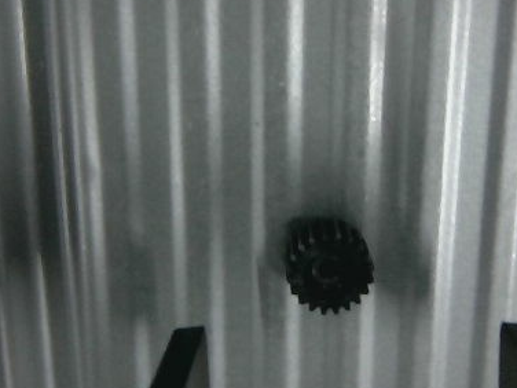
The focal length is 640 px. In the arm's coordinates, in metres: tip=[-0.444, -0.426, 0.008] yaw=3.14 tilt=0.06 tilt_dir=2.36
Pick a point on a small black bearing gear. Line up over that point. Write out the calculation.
Small black bearing gear: at (330, 267)
Spot straight below the gripper: (346, 331)
Gap right in the image ≈ -0.005 m
Gap up in the image ≈ 0.021 m
Image right, in the arm's axes = (cos(yaw), sin(yaw)) = (cos(3.14), sin(3.14)) = (-1.000, 0.002)
Image up, in the arm's axes = (-sin(yaw), cos(yaw)) = (-0.002, -1.000)
Move = gap right × image right + gap up × image up = -0.005 × (-1.000, 0.002) + 0.021 × (-0.002, -1.000) = (0.005, -0.021) m
Target = tip + move = (-0.444, -0.426) + (0.005, -0.021) = (-0.439, -0.447) m
Length of the move = √(0.005² + (-0.021)²) = 0.022 m
Lined up before moving (within 0.02 m)? 0.022 ≥ 0.02, so no
